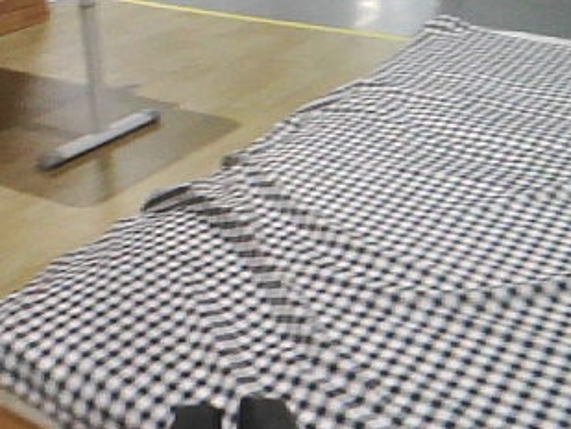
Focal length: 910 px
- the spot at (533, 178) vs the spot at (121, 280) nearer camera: spot at (121, 280)
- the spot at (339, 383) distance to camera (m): 0.9
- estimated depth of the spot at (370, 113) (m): 1.5
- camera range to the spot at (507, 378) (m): 0.9
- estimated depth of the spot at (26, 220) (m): 2.3
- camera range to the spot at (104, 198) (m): 2.4
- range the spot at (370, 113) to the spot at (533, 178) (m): 0.3
